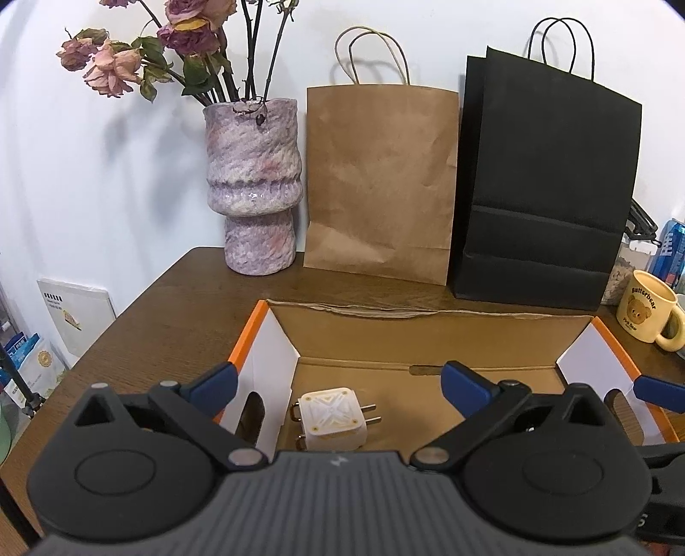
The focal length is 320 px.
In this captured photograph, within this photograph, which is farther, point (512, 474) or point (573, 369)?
point (573, 369)

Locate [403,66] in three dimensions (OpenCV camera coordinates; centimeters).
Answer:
(9.0, -31.1, 37.1)

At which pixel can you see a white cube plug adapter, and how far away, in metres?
(331, 418), 0.210 metres

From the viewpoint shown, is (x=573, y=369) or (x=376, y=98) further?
(x=376, y=98)

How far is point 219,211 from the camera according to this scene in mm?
390

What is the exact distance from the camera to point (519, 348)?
277 mm

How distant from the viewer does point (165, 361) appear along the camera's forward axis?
0.29 meters

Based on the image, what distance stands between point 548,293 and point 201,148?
596 millimetres

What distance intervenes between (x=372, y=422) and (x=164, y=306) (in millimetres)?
301

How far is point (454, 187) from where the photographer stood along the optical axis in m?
0.39

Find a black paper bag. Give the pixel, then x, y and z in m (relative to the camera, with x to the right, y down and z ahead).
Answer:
(544, 184), at (0.254, -0.125, 0.324)

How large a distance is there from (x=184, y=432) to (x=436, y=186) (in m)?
0.40

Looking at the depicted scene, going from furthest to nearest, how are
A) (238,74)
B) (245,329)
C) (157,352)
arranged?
(238,74) → (157,352) → (245,329)

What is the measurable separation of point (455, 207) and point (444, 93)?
159mm

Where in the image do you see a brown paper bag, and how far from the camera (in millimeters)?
(379,184), 404 millimeters

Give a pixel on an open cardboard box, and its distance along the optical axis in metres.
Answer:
(428, 324), 0.270 metres

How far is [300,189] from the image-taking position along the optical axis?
16.63 inches

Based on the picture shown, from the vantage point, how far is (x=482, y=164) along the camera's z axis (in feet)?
1.08

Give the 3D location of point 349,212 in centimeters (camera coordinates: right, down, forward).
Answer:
(1.3, -10.1, 43.5)

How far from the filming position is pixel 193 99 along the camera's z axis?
0.43m

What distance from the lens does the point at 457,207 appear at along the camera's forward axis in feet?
1.33
